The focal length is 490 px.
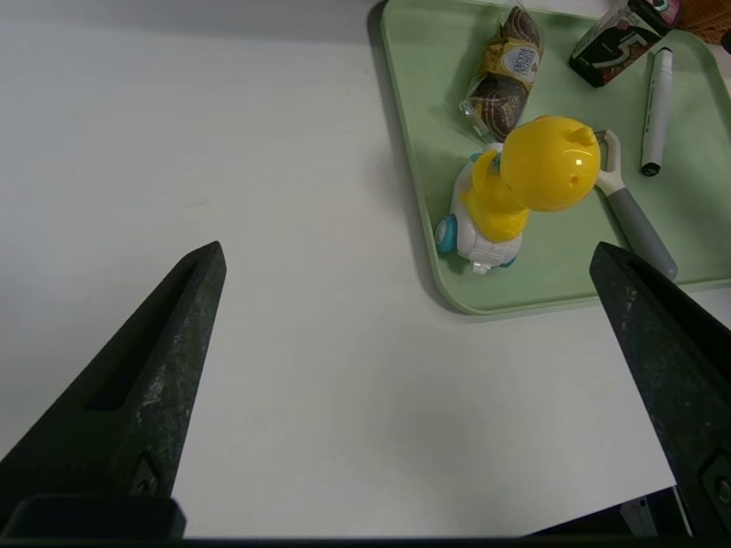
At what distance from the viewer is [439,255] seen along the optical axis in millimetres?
347

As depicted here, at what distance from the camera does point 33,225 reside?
0.271 metres

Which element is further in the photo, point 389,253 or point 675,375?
point 389,253

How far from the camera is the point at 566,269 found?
1.250 feet

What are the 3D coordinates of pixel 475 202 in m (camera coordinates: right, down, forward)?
(0.071, -0.046, 0.317)

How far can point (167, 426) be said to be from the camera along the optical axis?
8.4 centimetres

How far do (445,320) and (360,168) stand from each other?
0.401ft

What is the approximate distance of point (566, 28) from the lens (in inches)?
18.28

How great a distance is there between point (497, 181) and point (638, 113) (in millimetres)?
259

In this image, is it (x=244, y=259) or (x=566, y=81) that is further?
(x=566, y=81)

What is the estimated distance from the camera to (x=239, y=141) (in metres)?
0.325

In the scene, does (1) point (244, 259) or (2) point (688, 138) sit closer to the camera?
(1) point (244, 259)

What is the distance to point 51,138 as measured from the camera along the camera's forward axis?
28.6cm

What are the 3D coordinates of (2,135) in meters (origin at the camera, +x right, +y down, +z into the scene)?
(-0.208, -0.080, 0.278)

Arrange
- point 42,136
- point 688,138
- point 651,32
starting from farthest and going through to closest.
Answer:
1. point 688,138
2. point 651,32
3. point 42,136

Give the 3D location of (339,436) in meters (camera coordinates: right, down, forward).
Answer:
(-0.015, 0.097, 0.294)

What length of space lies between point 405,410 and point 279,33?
0.283 metres

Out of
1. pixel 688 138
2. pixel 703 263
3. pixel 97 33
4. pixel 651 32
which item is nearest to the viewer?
pixel 97 33

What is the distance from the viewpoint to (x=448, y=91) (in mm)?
393

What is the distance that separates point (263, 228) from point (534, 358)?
21.1 centimetres

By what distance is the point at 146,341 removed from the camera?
8.6 cm

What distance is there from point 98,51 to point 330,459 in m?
0.293
